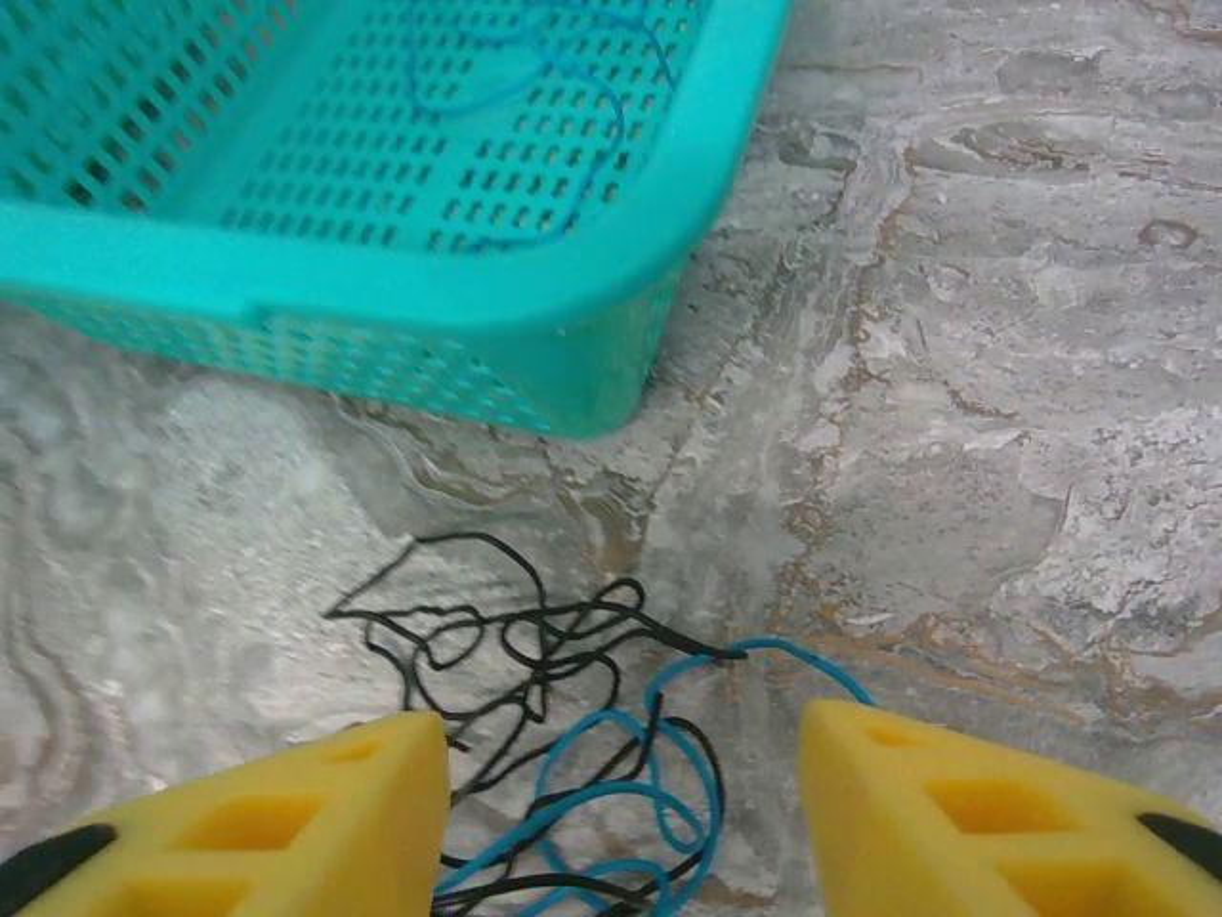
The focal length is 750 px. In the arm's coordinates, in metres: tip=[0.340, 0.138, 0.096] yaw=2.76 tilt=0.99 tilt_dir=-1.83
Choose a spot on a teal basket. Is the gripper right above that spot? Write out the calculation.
Teal basket: pixel (405, 201)
Where the gripper would land: (688, 808)
Gap right in the picture ~ -0.088 m
Gap up in the picture ~ 0.200 m
Picture right, in the arm's axes = (cos(yaw), sin(yaw)) = (cos(2.76), sin(2.76)) = (-0.928, 0.372)
Picture up, in the arm's axes = (-sin(yaw), cos(yaw)) = (-0.372, -0.928)
Move = gap right * picture right + gap up * picture up = -0.088 * (-0.928, 0.372) + 0.200 * (-0.372, -0.928) = (0.007, -0.218) m
New position = tip + move = (0.340, 0.138) + (0.007, -0.218) = (0.347, -0.080) m
Distance to move = sqrt(0.007**2 + (-0.218)**2) = 0.218 m
Lined up (within 0.02 m)? 0.218 >= 0.02, so no
